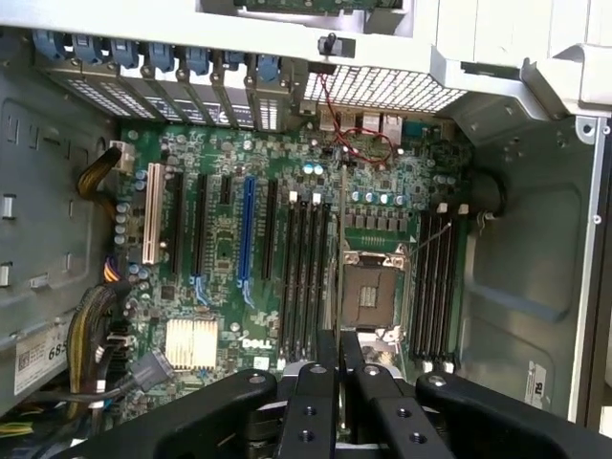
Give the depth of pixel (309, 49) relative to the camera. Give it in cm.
It's roughly 19.2 cm from the lens.
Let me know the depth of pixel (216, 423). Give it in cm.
It's roughly 8.8 cm from the lens.
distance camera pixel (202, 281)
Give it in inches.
It's 13.3 in away.
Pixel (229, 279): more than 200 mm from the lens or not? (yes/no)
Yes.
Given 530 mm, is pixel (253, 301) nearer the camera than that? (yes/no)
Yes.
